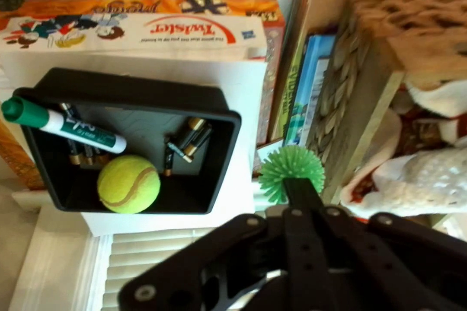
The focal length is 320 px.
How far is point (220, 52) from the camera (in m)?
0.278
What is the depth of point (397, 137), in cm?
30.1
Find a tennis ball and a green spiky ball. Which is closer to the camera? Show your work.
Tennis ball: pixel (129, 182), depth: about 31.3 cm
Green spiky ball: pixel (292, 162), depth: about 17.6 cm
Depths: 17.6 < 31.3
Closer to the camera: green spiky ball
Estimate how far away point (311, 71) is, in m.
0.367
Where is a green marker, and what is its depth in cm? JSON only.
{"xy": [23, 112], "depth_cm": 21.2}
